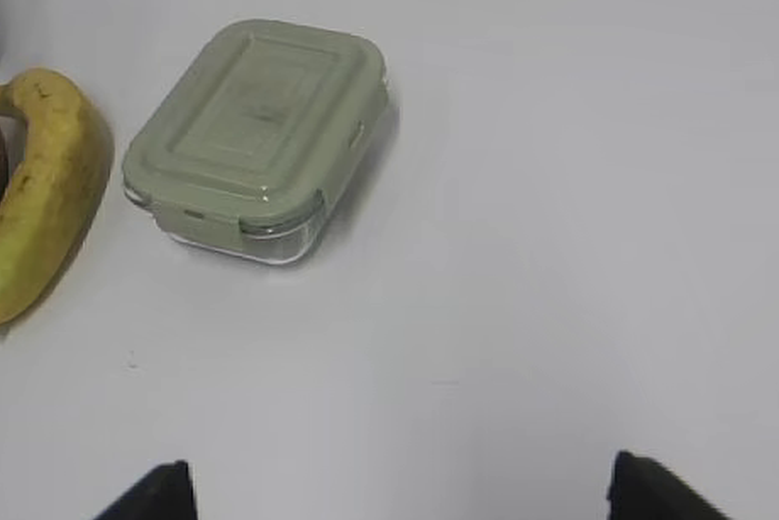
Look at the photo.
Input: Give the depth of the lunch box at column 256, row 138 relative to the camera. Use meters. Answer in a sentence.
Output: From the viewpoint of this photo, the lunch box at column 256, row 138 is 0.403 m away.
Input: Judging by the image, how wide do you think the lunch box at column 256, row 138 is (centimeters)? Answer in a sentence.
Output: For the lunch box at column 256, row 138, the width is 10.5 cm.
